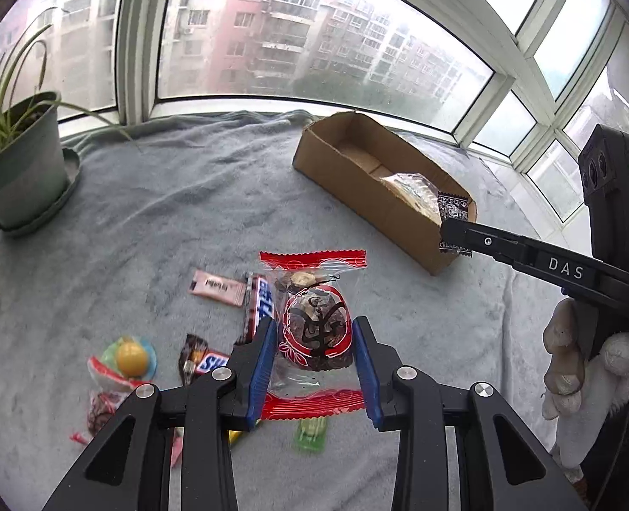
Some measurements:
From where this photo was taken, how far away is the green candy at column 310, row 433 (inches)? Answer in JSON.
=> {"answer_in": 6.6}
From where this photo was taken, how far away is the spot at pixel column 292, row 86 (inches)? Answer in JSON.
=> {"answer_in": 16.0}
From where this photo was taken, how far away is the spot at pixel column 398, row 57 (inches)? Answer in JSON.
=> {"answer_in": 16.3}
From where this photo was taken, how far away is the spot at pixel column 418, row 315 (inches)? Answer in JSON.
=> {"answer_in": 10.6}
From where this photo was taken, how far away is the spot at pixel column 242, row 413 (inches)? Answer in JSON.
=> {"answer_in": 2.5}
